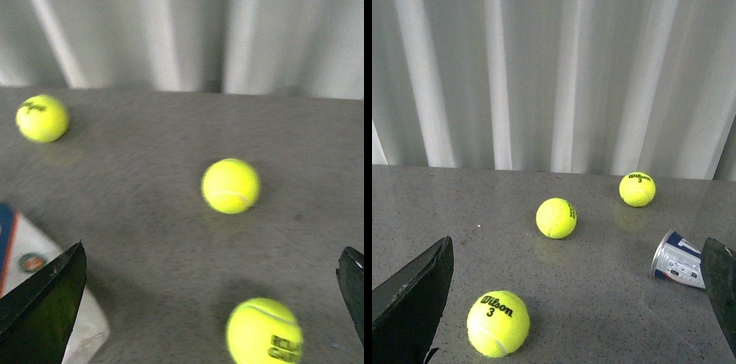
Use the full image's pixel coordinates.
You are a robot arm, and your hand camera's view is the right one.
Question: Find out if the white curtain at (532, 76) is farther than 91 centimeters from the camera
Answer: no

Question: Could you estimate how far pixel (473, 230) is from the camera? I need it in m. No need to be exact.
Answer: 0.51 meters

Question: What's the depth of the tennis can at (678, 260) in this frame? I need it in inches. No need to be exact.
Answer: 15 inches

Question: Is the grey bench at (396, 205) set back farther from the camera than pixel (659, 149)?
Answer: no

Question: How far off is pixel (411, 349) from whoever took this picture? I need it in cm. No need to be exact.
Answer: 7 centimeters

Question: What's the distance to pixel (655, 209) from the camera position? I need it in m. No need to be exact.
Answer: 0.61 meters

